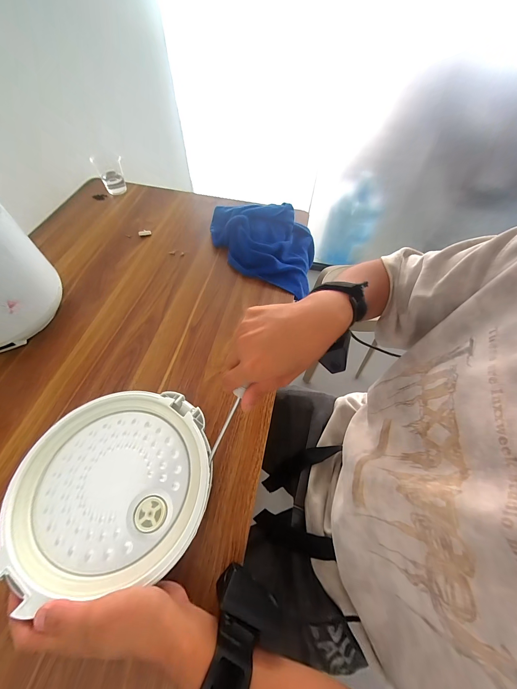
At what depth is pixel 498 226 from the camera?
126.1 centimetres

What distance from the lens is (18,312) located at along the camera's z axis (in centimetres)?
38.8

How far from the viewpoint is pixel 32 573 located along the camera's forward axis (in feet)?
0.78

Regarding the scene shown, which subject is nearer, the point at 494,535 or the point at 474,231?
the point at 494,535

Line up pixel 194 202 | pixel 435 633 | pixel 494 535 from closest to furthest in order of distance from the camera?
pixel 494 535
pixel 435 633
pixel 194 202

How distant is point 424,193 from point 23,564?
160.5cm

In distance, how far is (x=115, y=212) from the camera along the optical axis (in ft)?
2.14

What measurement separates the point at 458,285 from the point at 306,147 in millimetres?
1104

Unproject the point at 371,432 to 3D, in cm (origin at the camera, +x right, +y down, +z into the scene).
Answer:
(15.2, 11.8, 34.8)

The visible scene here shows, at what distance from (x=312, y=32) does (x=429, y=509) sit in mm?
731

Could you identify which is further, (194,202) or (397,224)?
(397,224)

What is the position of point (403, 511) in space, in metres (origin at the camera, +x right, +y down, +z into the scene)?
(0.126, 0.145, 0.224)

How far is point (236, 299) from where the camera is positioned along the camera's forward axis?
0.50 meters

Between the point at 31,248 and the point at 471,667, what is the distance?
69.2 cm

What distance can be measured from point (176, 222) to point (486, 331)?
62.8 cm

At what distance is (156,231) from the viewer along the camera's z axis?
593mm

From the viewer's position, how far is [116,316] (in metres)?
0.47

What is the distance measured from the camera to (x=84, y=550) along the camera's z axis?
256 mm

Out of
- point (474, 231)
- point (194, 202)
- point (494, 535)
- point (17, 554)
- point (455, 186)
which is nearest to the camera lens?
point (494, 535)

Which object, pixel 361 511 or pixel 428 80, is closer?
pixel 361 511

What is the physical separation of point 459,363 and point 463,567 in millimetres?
161

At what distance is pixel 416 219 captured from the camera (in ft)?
4.22

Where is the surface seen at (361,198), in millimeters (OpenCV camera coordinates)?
(484, -687, 1224)
